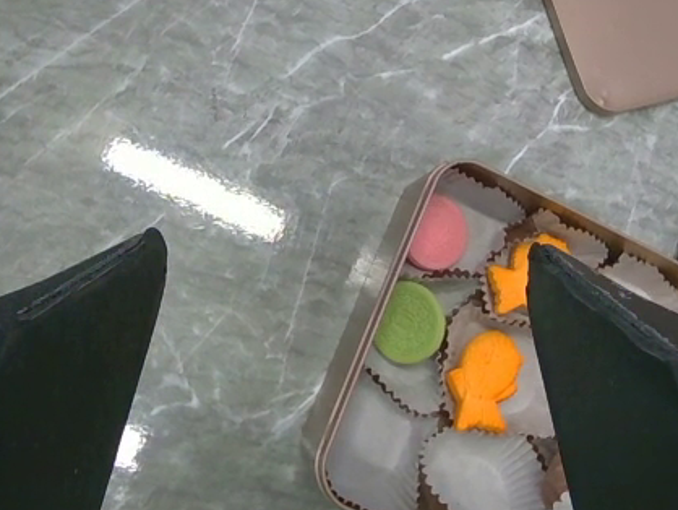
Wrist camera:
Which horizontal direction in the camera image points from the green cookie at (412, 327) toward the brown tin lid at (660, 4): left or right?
right
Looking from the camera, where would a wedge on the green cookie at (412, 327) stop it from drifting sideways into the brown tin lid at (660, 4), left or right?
right
